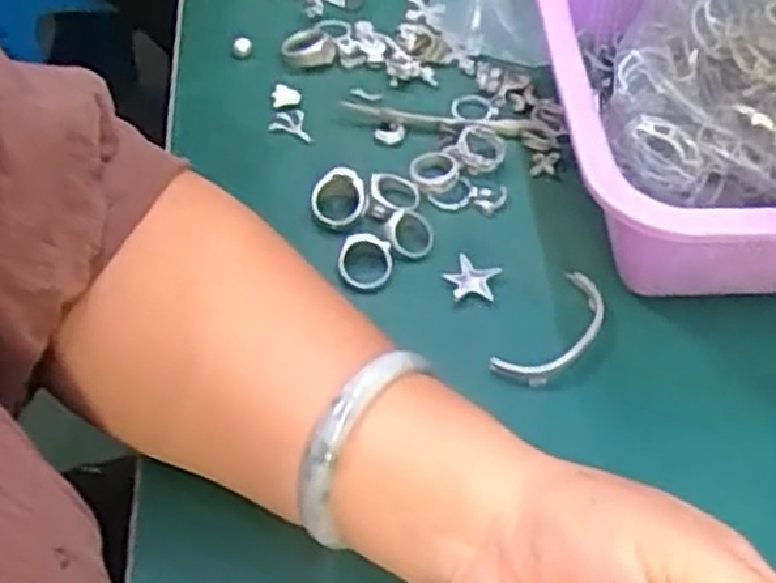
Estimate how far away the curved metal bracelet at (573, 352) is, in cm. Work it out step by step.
Endpoints: (595, 283), (510, 379)
Physical size ≈ 5.4 cm
Size in pixels = √((595 - 510)² + (379 - 283)²) = 128 px
Focal length ≈ 970 px
Distance from the camera = focal length · physical size / size in pixels = 970 · 5.4 / 128 = 40.9 cm
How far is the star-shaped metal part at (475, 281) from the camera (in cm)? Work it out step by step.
Endpoints: (441, 274), (501, 274)
Physical size ≈ 2.6 cm
Size in pixels = 501 - 441 = 60 px
Distance from the camera = focal length · physical size / size in pixels = 970 · 2.6 / 60 = 42.0 cm
